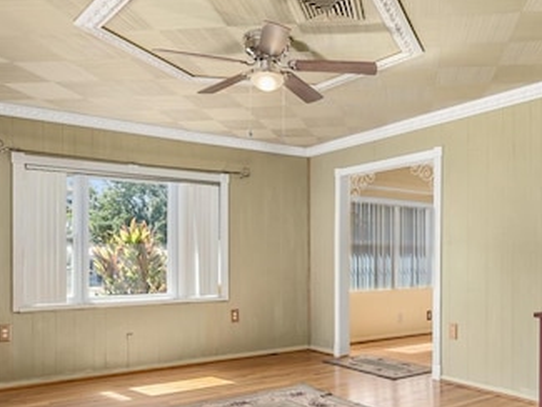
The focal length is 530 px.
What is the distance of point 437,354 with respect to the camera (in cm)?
472

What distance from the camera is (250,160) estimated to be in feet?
21.2

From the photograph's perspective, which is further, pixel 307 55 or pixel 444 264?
pixel 444 264

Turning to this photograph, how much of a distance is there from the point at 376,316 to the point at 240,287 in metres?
2.17

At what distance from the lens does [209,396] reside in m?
4.45

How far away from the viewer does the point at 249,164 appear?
253 inches

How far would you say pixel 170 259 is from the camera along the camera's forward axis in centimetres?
602

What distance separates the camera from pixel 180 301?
5.90 metres

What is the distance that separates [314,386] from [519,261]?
211cm

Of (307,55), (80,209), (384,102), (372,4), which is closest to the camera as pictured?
(372,4)

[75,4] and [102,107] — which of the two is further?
[102,107]

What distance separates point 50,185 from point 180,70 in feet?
6.75

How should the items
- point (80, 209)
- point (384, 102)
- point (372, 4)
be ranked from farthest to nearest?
point (80, 209), point (384, 102), point (372, 4)

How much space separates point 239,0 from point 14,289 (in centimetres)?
359

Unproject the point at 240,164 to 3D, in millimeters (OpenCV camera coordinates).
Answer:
(-312, -443, 6380)

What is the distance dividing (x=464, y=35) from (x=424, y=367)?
3465 mm

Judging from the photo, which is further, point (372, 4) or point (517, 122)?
point (517, 122)

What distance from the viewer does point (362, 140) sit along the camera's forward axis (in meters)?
5.89

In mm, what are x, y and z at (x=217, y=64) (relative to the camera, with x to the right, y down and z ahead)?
(-344, -964, 3921)

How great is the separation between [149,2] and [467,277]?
329 cm

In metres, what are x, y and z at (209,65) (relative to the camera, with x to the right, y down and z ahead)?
(-0.41, -0.96, 3.97)

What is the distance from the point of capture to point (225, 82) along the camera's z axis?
3.47 metres

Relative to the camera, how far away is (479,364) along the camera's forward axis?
4.32m
